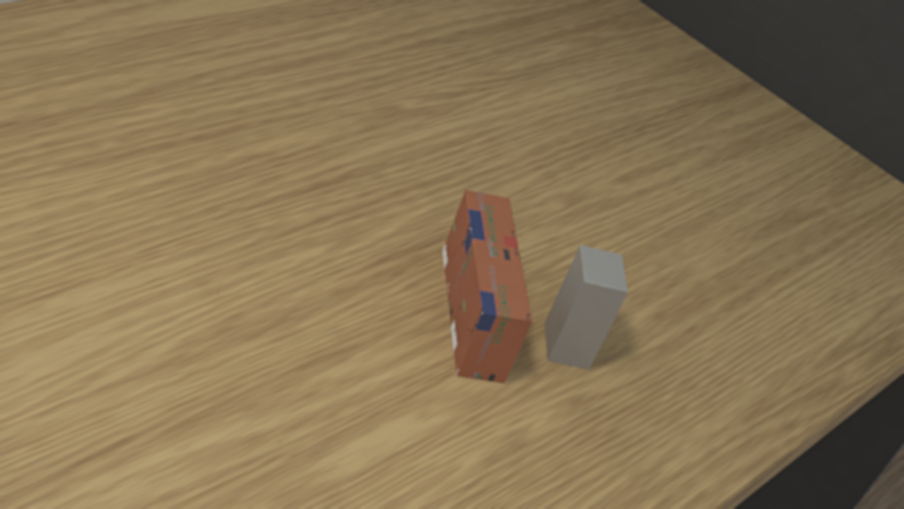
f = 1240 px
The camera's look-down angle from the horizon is 37°.
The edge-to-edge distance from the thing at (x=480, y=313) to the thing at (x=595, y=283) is 39 mm.
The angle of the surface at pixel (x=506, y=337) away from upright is 0°.
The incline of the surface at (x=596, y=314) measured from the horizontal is 90°.
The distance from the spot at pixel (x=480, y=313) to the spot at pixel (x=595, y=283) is 93 mm.
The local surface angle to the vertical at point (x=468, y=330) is 1°.
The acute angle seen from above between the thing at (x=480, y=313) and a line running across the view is 85°.
